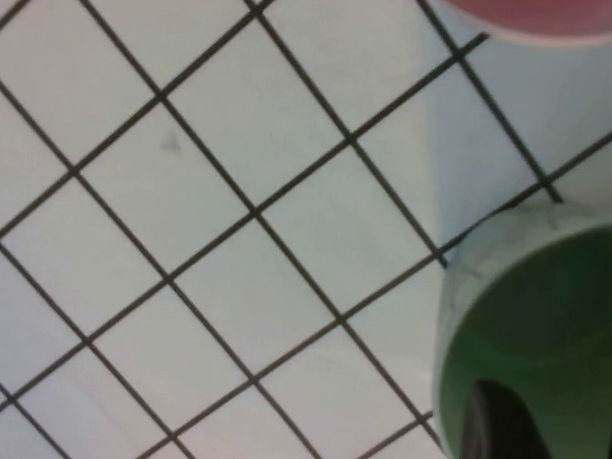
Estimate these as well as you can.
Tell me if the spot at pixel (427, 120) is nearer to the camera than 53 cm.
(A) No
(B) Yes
(B) Yes
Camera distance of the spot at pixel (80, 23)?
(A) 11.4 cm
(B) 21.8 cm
(B) 21.8 cm
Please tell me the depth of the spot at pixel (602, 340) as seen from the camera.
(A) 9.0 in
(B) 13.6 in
(A) 9.0 in
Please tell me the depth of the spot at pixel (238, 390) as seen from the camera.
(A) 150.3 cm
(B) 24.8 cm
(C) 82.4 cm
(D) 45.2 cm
(B) 24.8 cm
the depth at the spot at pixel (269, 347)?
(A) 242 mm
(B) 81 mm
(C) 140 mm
(A) 242 mm
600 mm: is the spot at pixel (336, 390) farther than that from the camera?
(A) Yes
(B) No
(B) No
